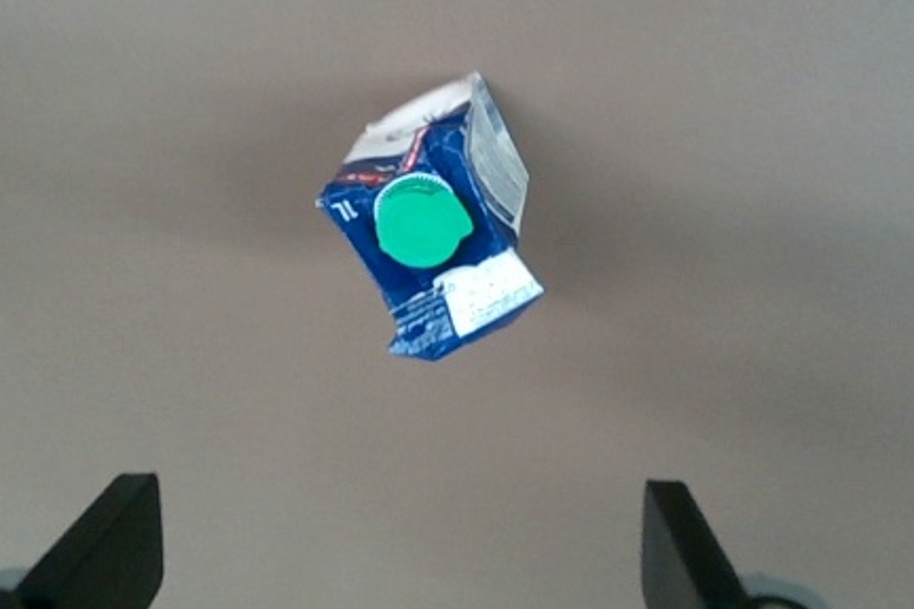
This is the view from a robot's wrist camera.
Seen from the camera, the green cap located at 424,220 lies at a depth of 11 inches.
